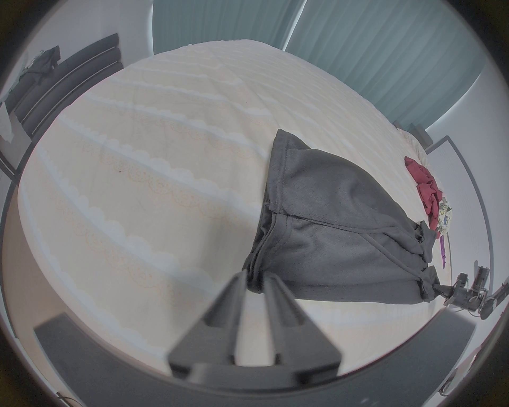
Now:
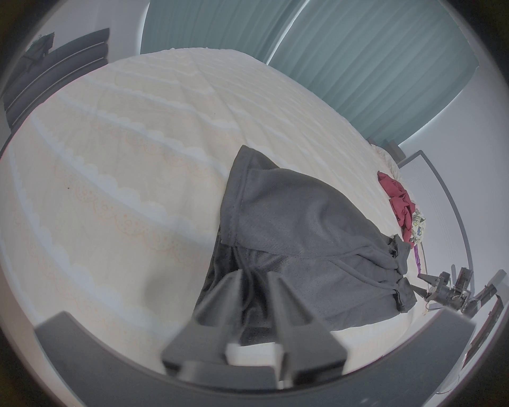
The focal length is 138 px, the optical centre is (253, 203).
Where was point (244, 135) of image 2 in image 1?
[276, 121]
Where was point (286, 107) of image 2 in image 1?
[310, 93]
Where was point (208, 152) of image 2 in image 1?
[247, 136]
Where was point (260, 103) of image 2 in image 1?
[285, 90]
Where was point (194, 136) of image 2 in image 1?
[232, 123]
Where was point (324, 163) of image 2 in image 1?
[351, 146]
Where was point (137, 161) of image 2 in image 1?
[185, 146]
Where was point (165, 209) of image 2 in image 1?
[216, 184]
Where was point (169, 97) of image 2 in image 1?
[201, 90]
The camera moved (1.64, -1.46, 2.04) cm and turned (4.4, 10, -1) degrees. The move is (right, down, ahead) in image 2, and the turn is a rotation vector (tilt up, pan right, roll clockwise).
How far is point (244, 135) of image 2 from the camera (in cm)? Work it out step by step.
Match in image 1: (276, 121)
Lens distortion: too large to triangulate
Depth ≈ 18.7 cm
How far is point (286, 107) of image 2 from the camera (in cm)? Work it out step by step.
Match in image 1: (310, 93)
Lens distortion: too large to triangulate
Depth ≈ 34.5 cm
